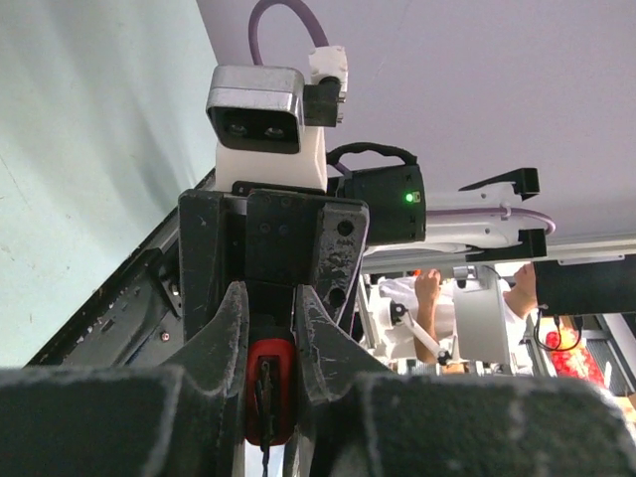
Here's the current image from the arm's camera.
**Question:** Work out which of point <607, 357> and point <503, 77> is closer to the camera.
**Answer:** point <503, 77>

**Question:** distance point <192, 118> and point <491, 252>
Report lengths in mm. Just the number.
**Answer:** 418

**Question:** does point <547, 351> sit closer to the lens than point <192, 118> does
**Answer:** no

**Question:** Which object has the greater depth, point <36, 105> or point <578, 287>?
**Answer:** point <578, 287>

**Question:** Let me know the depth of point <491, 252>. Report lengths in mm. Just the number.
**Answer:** 480

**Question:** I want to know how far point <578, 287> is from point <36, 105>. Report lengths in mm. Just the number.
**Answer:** 985

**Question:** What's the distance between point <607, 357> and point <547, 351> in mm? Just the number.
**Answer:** 822

